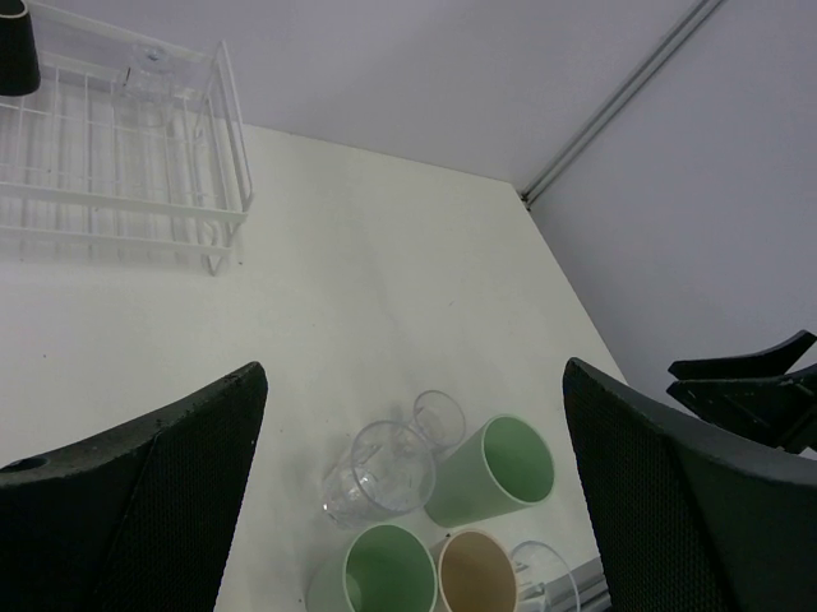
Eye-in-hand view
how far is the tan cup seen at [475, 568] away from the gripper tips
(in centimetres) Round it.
Around 36 cm, I'd say.
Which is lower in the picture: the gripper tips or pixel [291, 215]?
In the picture, the gripper tips appear lower than pixel [291, 215].
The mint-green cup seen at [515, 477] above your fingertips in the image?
No.
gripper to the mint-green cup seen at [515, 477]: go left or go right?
Right!
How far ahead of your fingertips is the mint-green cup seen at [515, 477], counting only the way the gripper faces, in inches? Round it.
I'd say 4 in.
